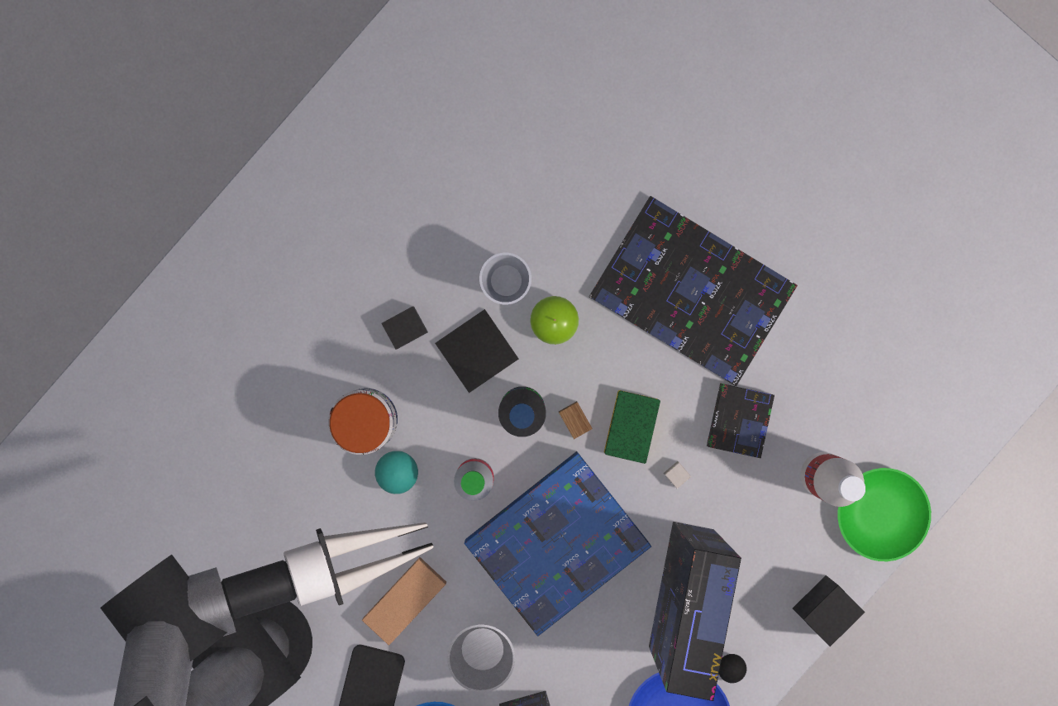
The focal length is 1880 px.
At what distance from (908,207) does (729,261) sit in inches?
9.87

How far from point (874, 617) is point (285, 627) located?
1111mm

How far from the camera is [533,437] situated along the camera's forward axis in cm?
249.2

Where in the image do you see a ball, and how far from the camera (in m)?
[732,668], 2.457 m

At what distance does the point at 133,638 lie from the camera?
203.4 cm

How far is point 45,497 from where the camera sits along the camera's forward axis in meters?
2.492

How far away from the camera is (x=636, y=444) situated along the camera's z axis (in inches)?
96.95

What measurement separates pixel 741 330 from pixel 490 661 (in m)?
0.550

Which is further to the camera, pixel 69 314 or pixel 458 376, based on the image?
pixel 69 314

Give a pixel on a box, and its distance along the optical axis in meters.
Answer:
(693, 610), 2.171 meters

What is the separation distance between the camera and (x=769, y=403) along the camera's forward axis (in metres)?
2.462

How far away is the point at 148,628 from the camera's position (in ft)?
6.674

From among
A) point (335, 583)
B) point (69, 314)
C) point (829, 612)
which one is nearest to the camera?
point (335, 583)

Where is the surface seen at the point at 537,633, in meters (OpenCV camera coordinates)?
(0.011, 0.364, 2.438)

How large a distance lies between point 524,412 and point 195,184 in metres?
1.068

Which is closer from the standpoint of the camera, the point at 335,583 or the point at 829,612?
the point at 335,583

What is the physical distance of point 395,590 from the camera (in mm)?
2465

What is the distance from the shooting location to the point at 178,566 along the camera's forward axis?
81.99 inches

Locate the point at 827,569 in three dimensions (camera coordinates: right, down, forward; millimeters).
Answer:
(397, 287, 2494)
